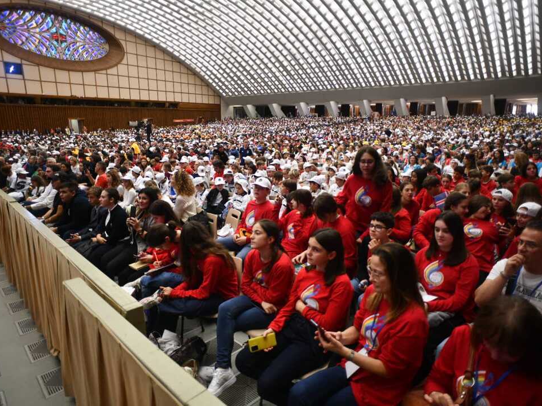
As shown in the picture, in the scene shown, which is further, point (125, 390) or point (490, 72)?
point (490, 72)

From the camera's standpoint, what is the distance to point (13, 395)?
2.94 metres

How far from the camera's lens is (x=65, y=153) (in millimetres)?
14008

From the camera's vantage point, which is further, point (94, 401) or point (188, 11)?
point (188, 11)

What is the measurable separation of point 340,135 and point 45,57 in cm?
3350

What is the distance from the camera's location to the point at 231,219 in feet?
19.0

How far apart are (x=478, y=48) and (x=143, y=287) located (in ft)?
140

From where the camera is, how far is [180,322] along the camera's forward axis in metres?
4.07

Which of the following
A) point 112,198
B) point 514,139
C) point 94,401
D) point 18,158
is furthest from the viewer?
point 514,139

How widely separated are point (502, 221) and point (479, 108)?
5495cm

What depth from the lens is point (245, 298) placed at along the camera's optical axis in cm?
310

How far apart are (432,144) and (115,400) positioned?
1965cm

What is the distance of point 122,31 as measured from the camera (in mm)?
41443

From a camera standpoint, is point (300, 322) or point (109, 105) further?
point (109, 105)

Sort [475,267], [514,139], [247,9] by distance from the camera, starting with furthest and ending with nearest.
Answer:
[247,9] → [514,139] → [475,267]

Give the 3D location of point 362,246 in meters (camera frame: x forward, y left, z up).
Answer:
(4.10, -1.19, -0.58)

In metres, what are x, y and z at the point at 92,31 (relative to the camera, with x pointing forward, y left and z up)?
(38.83, 22.89, 21.91)

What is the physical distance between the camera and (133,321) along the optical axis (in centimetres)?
201

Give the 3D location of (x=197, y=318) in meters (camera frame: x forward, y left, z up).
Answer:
(4.09, 0.99, -1.55)

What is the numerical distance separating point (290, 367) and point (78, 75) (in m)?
44.2

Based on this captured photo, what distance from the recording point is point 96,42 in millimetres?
38936

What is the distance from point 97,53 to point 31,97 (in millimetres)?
10373

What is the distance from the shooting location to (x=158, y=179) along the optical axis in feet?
29.0
